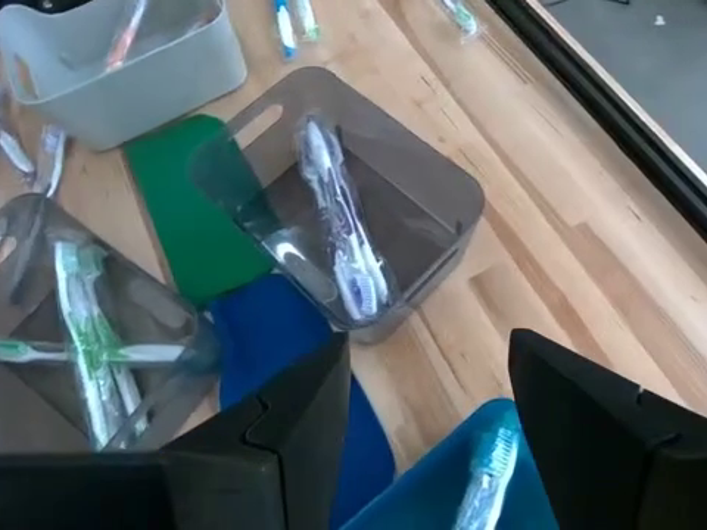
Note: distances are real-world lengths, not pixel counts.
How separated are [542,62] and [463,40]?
8.4cm

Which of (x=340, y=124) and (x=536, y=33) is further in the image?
(x=536, y=33)

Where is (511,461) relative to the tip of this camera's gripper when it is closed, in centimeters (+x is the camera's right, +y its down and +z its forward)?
(7.5, 9.9, 17.1)

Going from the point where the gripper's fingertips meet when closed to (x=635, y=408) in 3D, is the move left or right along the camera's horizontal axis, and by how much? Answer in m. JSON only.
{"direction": "right", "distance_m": 0.021}

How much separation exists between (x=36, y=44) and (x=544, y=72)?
1.636ft

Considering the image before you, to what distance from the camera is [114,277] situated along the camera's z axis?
1.410 ft

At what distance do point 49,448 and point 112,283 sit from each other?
135mm

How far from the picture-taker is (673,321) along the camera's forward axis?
344 millimetres

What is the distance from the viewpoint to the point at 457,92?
456 millimetres

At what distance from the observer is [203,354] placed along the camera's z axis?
0.34 meters

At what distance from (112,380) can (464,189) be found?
0.955 ft

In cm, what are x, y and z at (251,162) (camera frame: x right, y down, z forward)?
(-8.6, -8.7, 41.5)

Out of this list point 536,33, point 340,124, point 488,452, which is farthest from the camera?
point 536,33

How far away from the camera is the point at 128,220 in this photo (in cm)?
45.9

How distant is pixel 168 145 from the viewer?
0.48 meters

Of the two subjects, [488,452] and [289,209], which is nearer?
[488,452]

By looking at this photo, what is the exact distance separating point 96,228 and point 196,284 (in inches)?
4.86

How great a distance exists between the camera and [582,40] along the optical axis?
152.8 cm

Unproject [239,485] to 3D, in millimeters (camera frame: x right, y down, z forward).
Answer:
(-11, 21, 47)

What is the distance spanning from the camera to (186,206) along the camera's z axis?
45.1cm

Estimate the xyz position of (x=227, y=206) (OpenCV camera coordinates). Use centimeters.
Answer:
(-10.5, -4.9, 41.2)

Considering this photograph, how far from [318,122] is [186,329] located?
204 mm

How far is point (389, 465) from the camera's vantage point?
0.34 metres

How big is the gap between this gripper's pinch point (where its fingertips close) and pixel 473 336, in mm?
270

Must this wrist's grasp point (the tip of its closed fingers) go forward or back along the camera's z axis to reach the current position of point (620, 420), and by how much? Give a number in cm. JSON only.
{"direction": "back", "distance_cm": 4.6}

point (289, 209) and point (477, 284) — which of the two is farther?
point (289, 209)

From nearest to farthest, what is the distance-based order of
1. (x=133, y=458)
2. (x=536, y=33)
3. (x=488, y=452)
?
(x=133, y=458)
(x=488, y=452)
(x=536, y=33)
